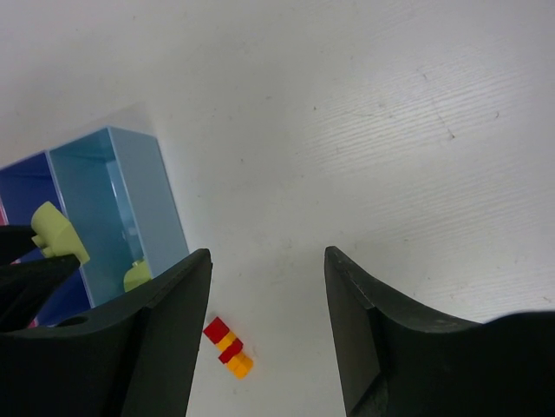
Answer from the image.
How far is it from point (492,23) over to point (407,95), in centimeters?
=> 8.5 centimeters.
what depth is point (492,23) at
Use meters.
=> 0.281 meters.
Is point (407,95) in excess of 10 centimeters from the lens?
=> Yes.
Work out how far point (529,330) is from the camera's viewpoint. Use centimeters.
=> 3.2 centimeters.
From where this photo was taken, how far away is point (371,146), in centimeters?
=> 31.3 centimeters.
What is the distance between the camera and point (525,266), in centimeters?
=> 28.8 centimeters.
